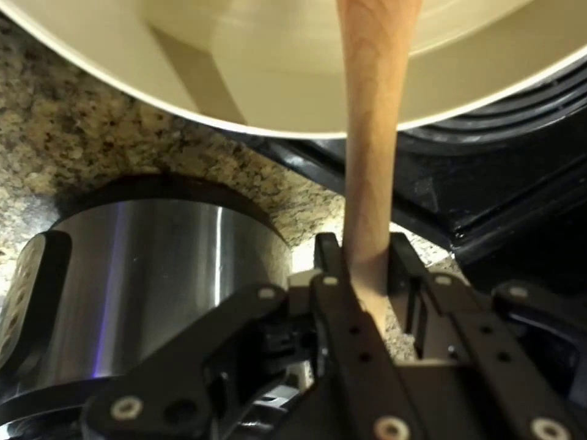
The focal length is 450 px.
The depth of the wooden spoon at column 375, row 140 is 0.15 meters.
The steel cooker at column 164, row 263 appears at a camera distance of 0.31 meters.
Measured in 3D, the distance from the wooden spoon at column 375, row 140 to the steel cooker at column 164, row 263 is 0.21 meters.
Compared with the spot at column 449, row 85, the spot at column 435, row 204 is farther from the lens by 0.16 meters.
